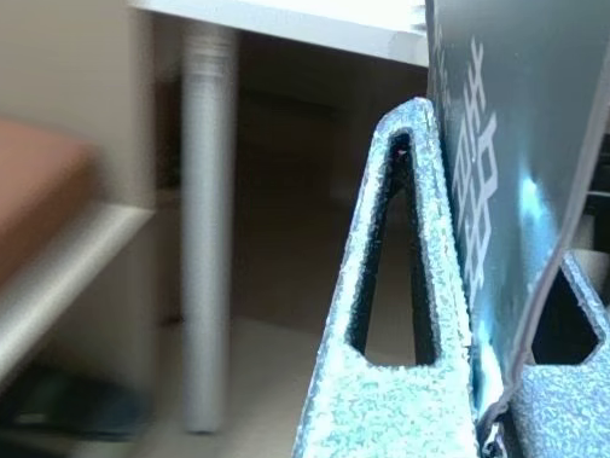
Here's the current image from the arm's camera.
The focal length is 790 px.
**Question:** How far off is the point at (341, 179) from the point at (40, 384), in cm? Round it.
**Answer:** approx. 86cm

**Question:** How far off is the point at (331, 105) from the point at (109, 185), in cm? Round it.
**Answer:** approx. 117cm

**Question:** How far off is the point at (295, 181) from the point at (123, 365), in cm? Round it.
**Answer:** approx. 77cm

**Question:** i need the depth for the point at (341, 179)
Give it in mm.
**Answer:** approx. 1820mm

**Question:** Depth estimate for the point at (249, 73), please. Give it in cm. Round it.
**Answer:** approx. 212cm

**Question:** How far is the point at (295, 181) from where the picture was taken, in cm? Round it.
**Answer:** approx. 185cm

